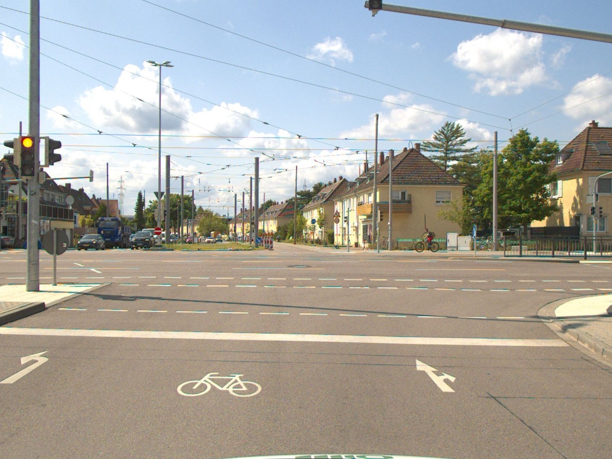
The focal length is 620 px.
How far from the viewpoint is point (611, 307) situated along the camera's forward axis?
1180 centimetres

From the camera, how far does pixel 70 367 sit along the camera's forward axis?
260 inches

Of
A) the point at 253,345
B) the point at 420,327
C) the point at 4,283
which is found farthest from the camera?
the point at 4,283

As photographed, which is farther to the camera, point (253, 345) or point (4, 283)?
point (4, 283)

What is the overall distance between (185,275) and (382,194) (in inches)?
1854

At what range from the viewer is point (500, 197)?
165 ft

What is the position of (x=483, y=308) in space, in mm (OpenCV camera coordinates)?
(3440, 1463, 11973)

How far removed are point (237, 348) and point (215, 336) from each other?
770 millimetres

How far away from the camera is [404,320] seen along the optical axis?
10.4 m

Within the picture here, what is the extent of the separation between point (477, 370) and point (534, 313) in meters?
5.00

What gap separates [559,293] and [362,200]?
2218 inches

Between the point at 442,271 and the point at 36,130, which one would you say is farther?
the point at 442,271

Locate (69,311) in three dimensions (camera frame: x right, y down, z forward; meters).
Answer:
(-4.05, 1.34, 10.62)

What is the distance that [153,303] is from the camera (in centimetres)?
1182

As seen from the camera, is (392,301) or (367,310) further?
(392,301)

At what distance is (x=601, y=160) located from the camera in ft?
163

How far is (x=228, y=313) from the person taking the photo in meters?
10.7

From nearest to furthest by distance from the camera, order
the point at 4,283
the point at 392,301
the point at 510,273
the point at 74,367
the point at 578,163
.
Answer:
the point at 74,367
the point at 392,301
the point at 4,283
the point at 510,273
the point at 578,163

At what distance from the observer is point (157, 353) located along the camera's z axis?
7.35 m

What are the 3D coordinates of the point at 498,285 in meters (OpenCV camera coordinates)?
(5.03, 1.39, 16.12)

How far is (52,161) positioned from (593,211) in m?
40.7

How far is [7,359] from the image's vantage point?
6.91m

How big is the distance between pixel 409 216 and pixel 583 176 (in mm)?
18721
